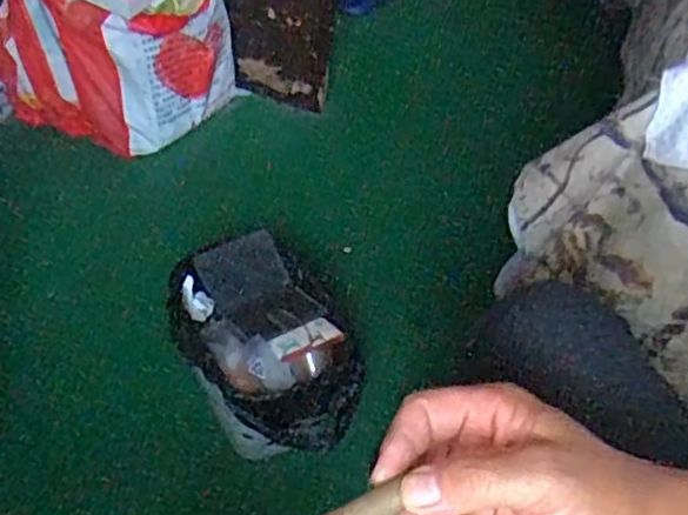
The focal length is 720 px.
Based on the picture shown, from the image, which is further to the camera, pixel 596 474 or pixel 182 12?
pixel 182 12

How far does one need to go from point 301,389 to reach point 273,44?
0.869 m

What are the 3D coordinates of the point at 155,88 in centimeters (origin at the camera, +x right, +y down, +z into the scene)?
(-35.4, -31.7, 135.6)

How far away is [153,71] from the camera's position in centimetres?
132.6

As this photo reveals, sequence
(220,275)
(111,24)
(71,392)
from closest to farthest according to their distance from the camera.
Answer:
(71,392) → (220,275) → (111,24)

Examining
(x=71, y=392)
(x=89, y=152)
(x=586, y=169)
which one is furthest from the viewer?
(x=89, y=152)

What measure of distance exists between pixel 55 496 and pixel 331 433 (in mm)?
307

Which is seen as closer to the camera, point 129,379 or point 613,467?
point 613,467

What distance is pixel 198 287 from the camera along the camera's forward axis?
0.970 metres

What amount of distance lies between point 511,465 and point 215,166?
127.1 cm

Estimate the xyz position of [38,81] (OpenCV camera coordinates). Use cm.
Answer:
(-57.6, -33.1, 135.8)

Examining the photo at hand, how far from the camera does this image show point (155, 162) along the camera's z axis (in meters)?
1.436

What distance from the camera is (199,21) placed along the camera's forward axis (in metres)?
1.334

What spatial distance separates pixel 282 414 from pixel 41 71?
0.863m

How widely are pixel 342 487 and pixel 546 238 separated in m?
0.384

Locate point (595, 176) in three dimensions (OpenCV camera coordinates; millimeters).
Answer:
(216, -69, 620)

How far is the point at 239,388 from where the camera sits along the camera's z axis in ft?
2.805

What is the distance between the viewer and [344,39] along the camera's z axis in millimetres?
1457

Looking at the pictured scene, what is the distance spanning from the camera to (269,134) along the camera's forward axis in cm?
156.0

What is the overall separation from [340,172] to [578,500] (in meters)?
1.296

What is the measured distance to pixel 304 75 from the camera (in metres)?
1.524

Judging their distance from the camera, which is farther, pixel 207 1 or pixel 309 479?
pixel 207 1

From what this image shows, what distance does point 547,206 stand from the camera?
0.633m
